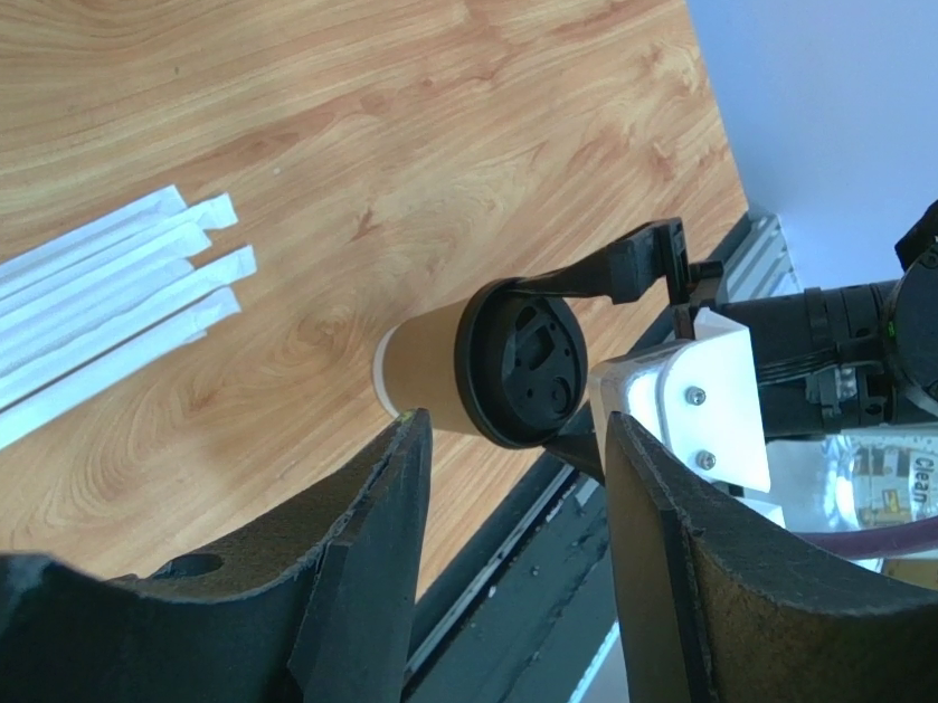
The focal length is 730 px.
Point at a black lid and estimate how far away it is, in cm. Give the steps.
Position in the image: (523, 361)
Opposite edges: (521, 294), (521, 447)
Apparent size = 447 − 294 = 153 px
Actual size ≈ 7.6 cm
Distance from the camera = focal length × actual size ÷ apparent size = 730 × 7.6 ÷ 153 = 36.3 cm
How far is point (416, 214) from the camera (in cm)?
45.1
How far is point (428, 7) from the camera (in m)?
0.472
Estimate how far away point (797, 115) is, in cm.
80.4
